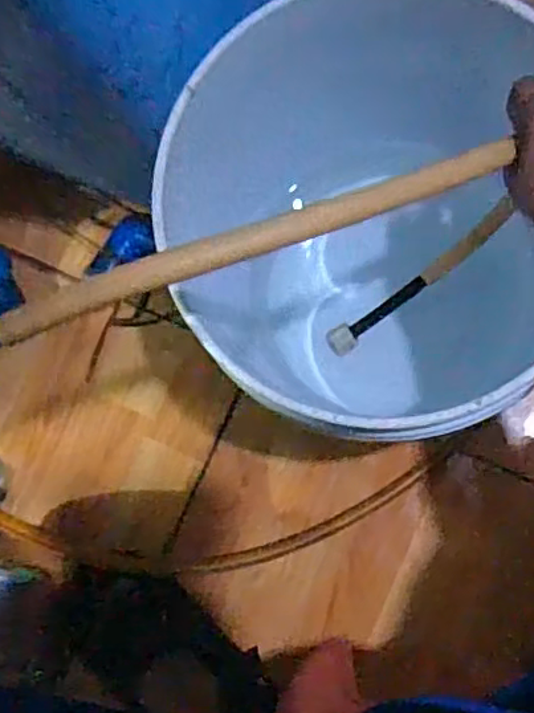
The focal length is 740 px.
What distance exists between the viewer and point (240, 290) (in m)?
0.695

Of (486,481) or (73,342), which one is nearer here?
(486,481)

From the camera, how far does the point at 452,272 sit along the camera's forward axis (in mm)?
671

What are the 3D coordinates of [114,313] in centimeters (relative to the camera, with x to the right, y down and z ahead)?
(-15.9, -4.4, 80.8)

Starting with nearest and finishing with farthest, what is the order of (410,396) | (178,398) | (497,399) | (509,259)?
(497,399) < (509,259) < (410,396) < (178,398)

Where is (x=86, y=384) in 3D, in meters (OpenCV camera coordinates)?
(-0.187, 0.031, 0.801)

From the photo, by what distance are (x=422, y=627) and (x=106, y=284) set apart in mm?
515

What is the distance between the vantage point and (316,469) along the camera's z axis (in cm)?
75.1

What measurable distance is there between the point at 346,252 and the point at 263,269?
0.299 feet

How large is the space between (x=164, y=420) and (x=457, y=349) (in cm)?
31.2

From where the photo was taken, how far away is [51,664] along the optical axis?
678 millimetres

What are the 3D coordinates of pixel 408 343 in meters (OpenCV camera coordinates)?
(0.136, -0.011, 0.698)

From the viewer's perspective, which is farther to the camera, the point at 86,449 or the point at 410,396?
the point at 86,449

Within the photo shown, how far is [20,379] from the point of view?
813mm

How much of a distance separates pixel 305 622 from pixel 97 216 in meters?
0.482

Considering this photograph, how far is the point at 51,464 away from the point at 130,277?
0.499m

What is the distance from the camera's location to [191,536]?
0.756 m

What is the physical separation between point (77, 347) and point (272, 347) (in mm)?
227

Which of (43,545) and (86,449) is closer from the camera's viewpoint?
(43,545)

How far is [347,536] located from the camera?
0.737 meters

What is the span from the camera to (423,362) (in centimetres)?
69.4

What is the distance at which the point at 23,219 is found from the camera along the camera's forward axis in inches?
33.28

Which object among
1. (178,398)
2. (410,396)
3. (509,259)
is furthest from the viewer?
(178,398)
